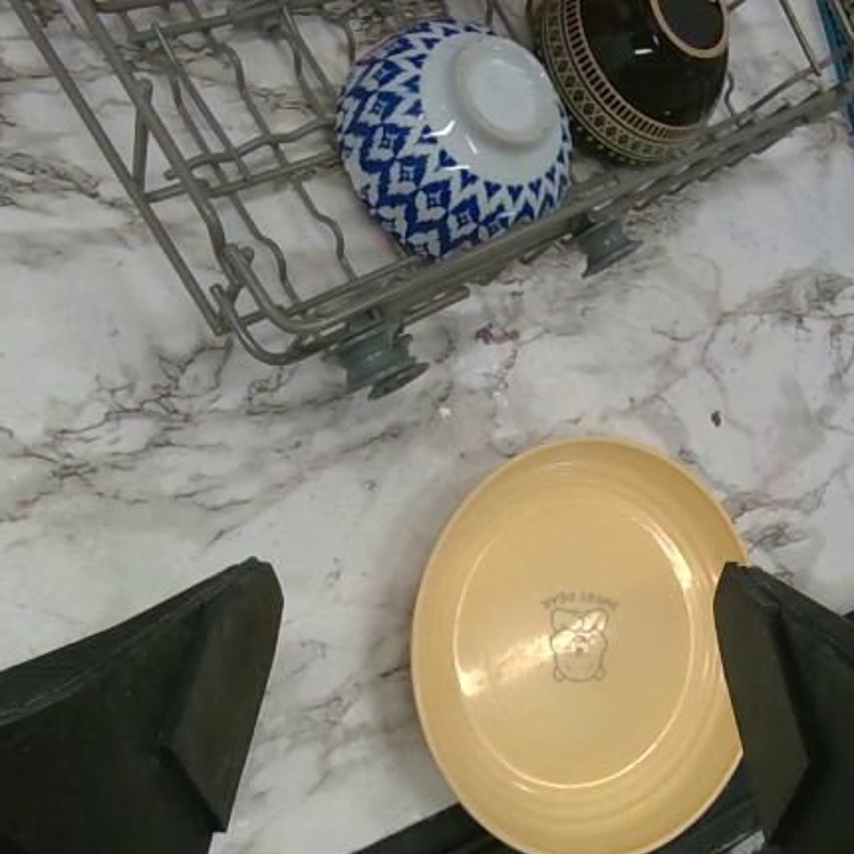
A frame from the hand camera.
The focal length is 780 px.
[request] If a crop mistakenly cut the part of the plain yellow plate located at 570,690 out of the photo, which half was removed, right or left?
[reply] right
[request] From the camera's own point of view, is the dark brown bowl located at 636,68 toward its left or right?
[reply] right
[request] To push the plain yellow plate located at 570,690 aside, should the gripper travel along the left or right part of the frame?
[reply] right
